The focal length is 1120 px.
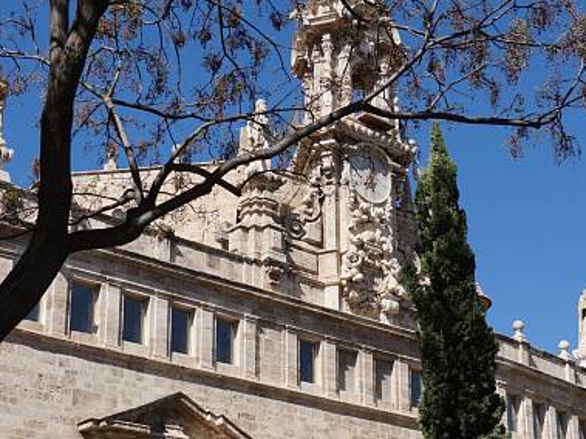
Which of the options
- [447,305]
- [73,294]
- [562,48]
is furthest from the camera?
[73,294]

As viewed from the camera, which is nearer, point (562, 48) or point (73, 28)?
point (73, 28)

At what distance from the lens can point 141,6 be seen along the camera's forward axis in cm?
1160

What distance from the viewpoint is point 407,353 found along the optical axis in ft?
107

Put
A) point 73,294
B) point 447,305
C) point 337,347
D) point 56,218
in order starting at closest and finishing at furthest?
point 56,218
point 447,305
point 73,294
point 337,347

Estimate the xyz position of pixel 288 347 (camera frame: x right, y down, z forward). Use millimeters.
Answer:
(-124, 3363, 29461)

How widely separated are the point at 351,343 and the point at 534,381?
349 inches

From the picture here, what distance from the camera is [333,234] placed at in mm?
32592

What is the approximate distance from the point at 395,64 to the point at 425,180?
1135cm

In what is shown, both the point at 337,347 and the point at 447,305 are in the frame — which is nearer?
the point at 447,305

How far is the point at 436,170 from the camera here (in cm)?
2230

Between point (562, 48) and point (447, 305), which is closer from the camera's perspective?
point (562, 48)

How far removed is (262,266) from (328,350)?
3050mm

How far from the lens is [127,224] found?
8.78 meters

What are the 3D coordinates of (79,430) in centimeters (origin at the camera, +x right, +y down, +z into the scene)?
(-465, 460, 2427)

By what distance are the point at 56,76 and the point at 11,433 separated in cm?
1690

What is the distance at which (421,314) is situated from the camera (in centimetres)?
2115

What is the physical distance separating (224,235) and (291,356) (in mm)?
4859

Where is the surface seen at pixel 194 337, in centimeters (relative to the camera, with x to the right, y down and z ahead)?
(-243, 291, 2750)

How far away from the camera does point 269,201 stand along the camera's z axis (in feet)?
103

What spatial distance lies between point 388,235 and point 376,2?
71.7 feet

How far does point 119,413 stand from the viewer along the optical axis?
24.6 meters

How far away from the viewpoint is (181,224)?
108 ft
